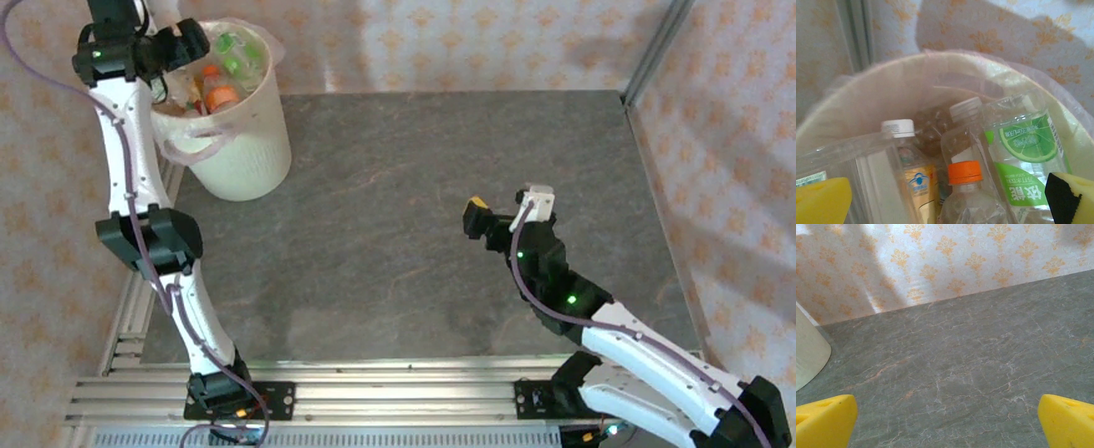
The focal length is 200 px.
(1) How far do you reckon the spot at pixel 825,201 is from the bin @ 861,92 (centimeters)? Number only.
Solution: 10.4
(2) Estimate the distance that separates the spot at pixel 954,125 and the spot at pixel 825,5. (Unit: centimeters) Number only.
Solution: 23.9
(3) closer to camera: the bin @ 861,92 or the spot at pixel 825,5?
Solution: bin @ 861,92
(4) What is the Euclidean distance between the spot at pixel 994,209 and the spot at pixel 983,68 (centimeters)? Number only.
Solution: 13.0
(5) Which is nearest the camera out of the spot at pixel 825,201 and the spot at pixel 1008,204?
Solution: spot at pixel 825,201
